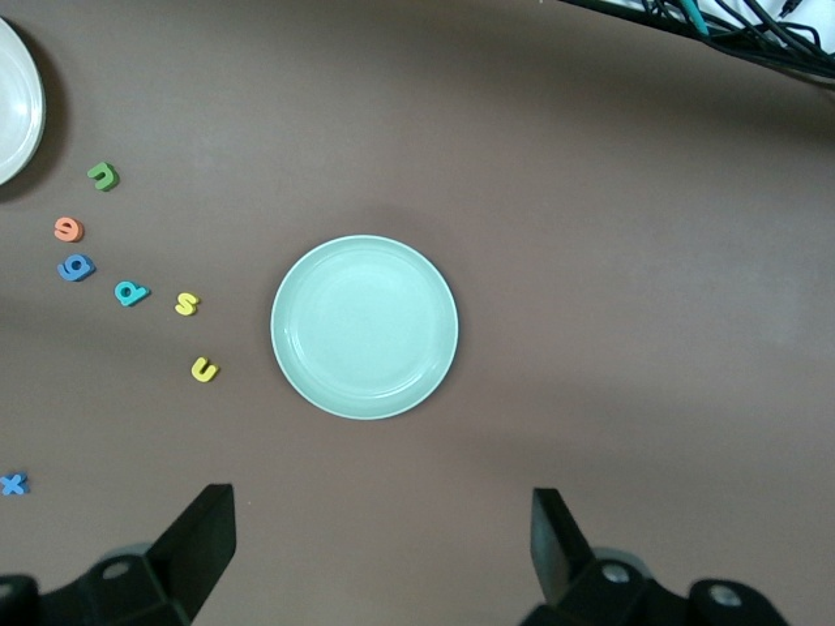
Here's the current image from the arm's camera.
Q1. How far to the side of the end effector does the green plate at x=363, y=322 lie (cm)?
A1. 4.8 centimetres to the left

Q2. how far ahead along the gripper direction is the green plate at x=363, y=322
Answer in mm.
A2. 395 millimetres

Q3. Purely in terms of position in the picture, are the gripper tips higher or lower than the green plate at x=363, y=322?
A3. lower

